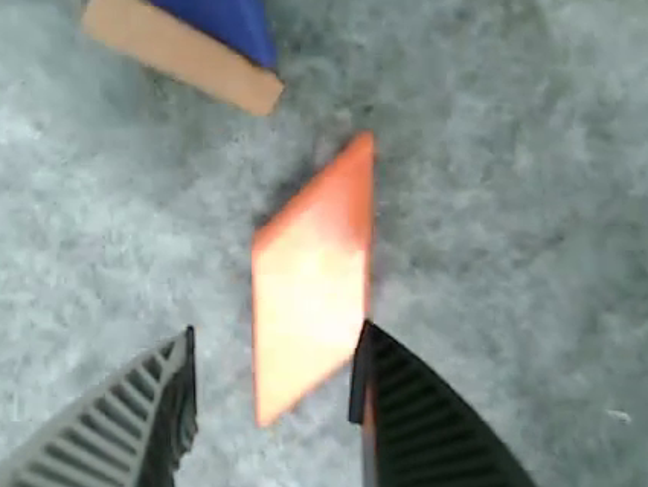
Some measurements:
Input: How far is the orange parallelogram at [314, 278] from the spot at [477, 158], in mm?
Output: Roughly 43 mm.
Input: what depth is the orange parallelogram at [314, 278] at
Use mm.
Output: 152 mm, roughly.
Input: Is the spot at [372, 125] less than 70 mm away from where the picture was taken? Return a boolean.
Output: false
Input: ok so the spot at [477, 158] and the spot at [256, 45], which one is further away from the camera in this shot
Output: The spot at [477, 158].
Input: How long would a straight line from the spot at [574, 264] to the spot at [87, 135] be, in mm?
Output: Close to 111 mm.
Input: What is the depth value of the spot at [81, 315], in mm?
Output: The spot at [81, 315] sits about 160 mm away.
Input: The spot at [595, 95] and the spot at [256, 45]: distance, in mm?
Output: That's roughly 71 mm.
